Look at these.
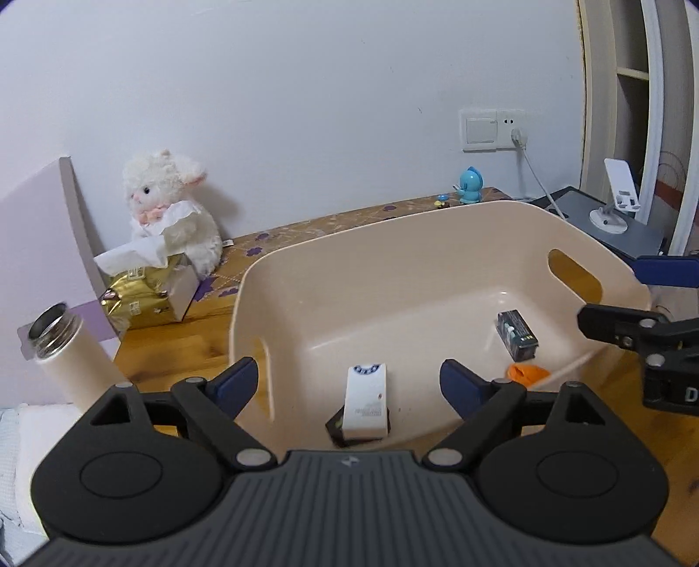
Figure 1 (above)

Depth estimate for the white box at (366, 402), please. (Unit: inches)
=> 8.8
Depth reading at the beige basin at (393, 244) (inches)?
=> 12.2
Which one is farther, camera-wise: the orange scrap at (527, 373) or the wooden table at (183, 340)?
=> wooden table
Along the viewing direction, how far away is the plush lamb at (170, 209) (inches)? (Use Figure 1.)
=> 17.3
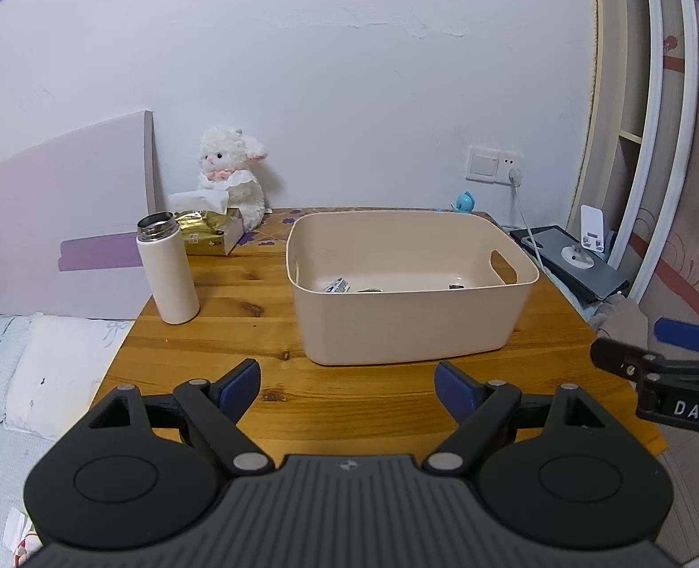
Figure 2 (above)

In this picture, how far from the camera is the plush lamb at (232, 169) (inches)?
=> 24.9
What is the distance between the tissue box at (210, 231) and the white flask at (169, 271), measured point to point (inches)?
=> 8.3
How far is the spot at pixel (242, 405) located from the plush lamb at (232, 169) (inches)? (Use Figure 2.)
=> 24.5
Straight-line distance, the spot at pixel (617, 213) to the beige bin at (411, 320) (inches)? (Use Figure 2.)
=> 38.7
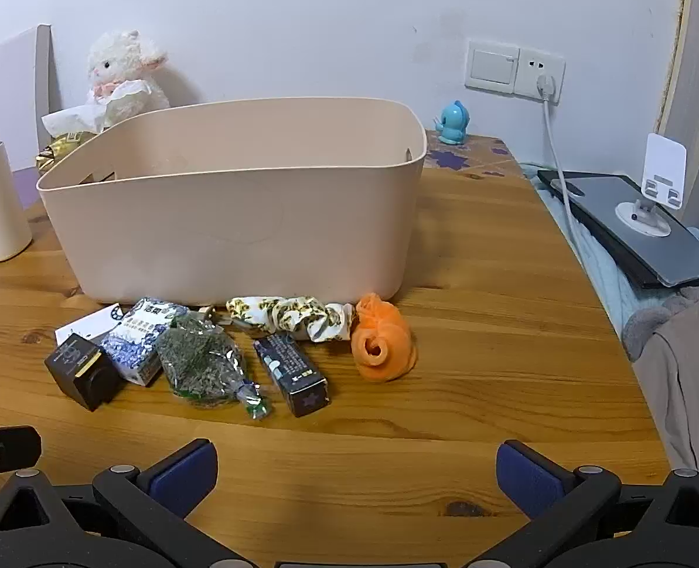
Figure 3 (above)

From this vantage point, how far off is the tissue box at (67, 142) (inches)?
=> 22.2
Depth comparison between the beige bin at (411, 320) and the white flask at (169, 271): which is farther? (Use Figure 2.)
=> white flask
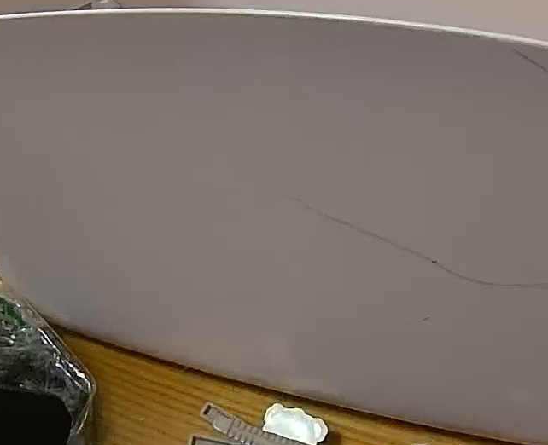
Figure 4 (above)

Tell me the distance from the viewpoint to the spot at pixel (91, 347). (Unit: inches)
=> 8.3
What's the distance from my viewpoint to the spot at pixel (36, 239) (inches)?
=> 7.2
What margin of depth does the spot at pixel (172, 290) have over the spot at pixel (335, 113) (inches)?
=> 2.1
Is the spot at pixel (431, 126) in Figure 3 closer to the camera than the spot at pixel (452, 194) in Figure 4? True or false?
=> false
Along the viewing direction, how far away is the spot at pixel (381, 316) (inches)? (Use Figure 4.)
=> 5.7
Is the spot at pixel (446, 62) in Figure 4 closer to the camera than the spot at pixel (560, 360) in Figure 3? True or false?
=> true
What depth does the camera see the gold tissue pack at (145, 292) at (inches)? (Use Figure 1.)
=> 15.6
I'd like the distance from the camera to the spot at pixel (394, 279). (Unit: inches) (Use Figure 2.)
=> 21.0
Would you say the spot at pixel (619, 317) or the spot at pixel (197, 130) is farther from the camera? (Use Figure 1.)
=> spot at pixel (197, 130)
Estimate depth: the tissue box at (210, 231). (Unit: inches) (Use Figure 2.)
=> 22.9
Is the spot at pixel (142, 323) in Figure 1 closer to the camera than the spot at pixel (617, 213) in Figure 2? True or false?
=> true
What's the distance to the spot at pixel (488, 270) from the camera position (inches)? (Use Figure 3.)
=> 14.8
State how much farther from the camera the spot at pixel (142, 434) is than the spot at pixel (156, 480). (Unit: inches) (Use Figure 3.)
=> 5.8
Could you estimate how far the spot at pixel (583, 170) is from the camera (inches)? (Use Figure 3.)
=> 29.1
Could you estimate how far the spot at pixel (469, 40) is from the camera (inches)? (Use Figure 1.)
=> 18.7
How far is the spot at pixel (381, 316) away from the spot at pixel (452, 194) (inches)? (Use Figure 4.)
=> 1.6
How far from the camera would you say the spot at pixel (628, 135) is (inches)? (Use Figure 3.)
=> 26.8
